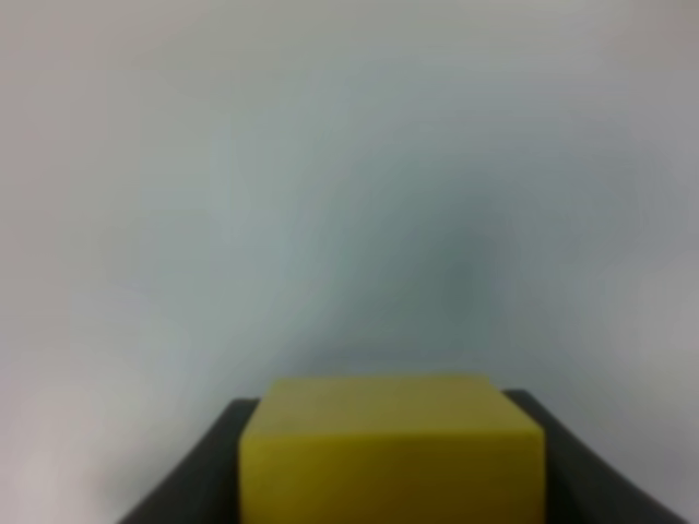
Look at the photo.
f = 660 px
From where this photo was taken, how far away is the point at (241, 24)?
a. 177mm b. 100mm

a

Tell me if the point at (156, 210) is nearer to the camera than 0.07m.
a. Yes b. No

b

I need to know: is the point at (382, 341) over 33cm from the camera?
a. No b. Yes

a

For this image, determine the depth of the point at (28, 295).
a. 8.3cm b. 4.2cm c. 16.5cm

c

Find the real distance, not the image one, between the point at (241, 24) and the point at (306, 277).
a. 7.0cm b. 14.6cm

a

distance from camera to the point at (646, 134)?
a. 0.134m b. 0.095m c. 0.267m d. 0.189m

d

